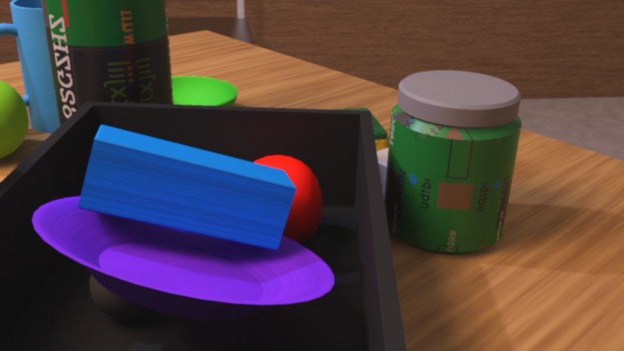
Operator: Kindly provide the distance between the surface at (458, 186) and the jar at (451, 160). (Unit: centimetres) Reply in plain English.
Robot: About 1.8 cm, straight-line.
Operator: What's the straight distance from the block at (186, 189) over to the surface at (133, 304)? (Unit: centimetres) Reply in plain English.
Robot: The distance is about 6.7 cm.
Operator: what depth is the jar at (451, 160) at
(Unit: centimetres) Reply in plain English.
Robot: Depth: 39.2 cm.
Operator: Estimate the distance between the camera and the block at (186, 189). (Unit: centimetres) Reply in plain English.
Robot: The block at (186, 189) sits about 32.7 cm away.
Operator: Estimate how far from the lens the surface at (356, 115) is. (Unit: centimetres) Reply in plain English.
Robot: Roughly 44.7 cm.
